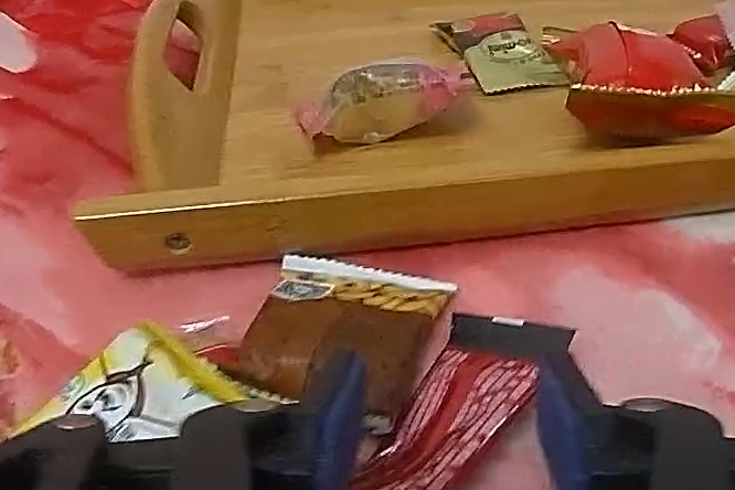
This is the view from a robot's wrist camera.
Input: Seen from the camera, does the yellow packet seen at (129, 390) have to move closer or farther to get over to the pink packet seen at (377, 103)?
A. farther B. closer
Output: A. farther
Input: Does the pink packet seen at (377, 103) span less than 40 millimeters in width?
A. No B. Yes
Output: B. Yes
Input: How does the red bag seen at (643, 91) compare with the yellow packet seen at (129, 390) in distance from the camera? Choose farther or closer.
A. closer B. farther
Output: B. farther
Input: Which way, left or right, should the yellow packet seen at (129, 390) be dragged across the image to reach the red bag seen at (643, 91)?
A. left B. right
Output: B. right
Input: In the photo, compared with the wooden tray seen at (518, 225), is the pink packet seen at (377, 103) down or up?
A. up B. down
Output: A. up
